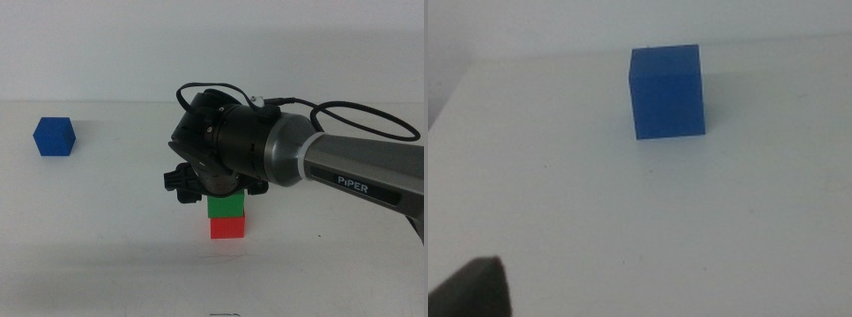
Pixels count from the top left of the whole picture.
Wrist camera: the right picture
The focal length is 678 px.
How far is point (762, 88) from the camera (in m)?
0.554
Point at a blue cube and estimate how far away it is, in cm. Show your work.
Location: (668, 91)
Edges: (631, 94), (703, 89)
Size in the image = √((703 - 631)² + (94 - 89)²) = 72 px
Real size ≈ 5.0 cm
Depth = focal length · real size / size in the image = 678 · 5.0 / 72 = 47.1 cm
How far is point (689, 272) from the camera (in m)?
0.367
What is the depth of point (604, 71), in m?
0.610
